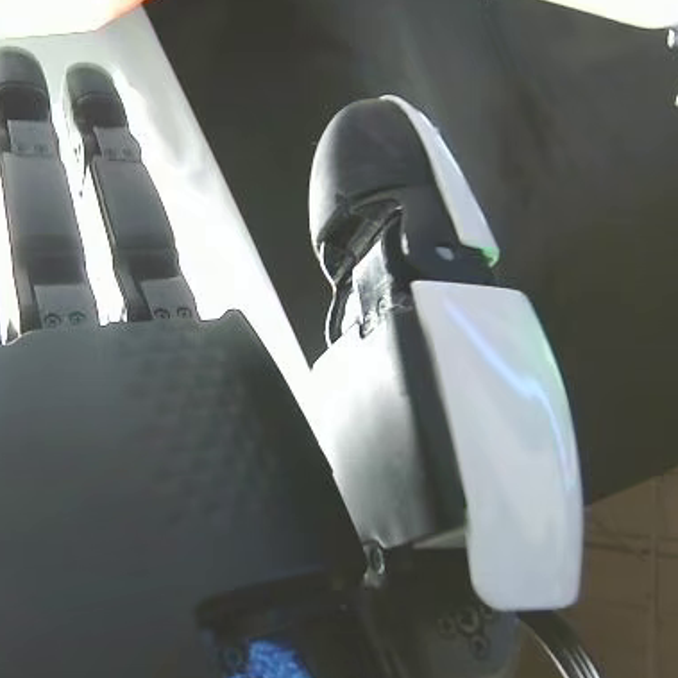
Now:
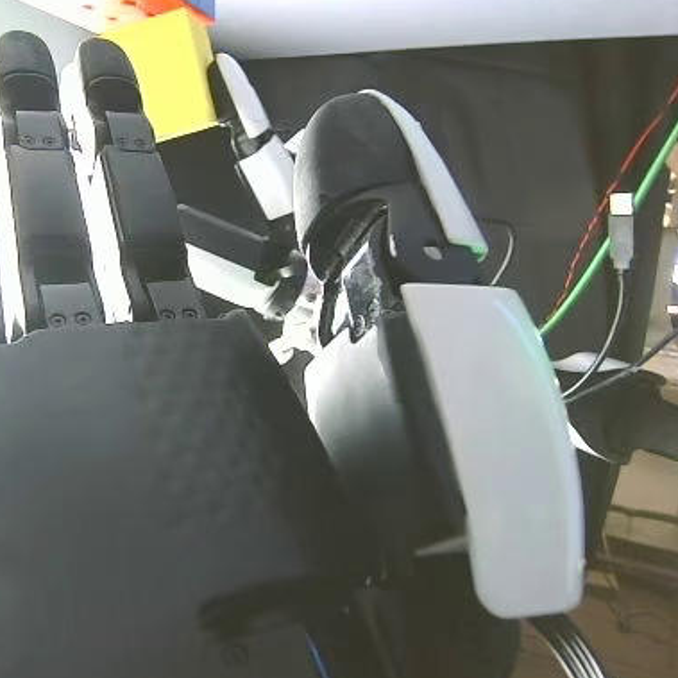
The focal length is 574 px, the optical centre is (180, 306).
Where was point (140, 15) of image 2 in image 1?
out of view
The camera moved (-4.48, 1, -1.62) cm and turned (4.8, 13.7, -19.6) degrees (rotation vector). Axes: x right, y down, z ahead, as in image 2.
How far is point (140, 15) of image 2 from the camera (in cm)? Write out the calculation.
Same point in image 1: out of view, so can't triangulate
Depth by eye ~ 47.8 cm
